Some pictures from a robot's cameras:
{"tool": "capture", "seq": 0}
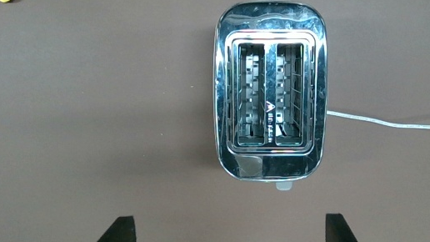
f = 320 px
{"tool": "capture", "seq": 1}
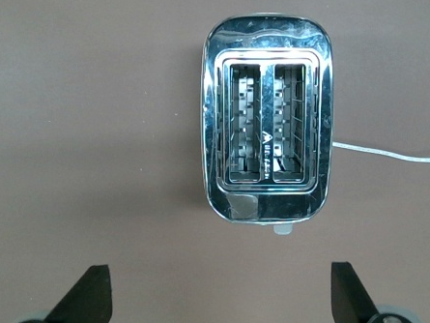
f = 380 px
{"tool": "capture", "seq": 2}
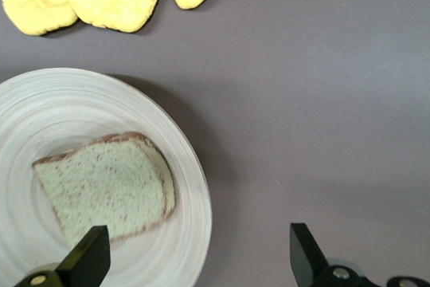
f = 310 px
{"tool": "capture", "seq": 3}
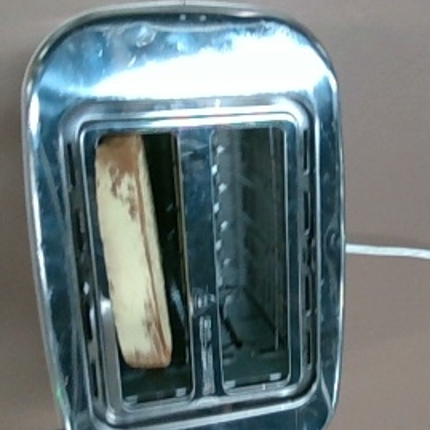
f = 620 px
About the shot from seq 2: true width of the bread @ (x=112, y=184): 5.1 inches
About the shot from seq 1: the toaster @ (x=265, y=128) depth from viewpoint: 17.2 inches
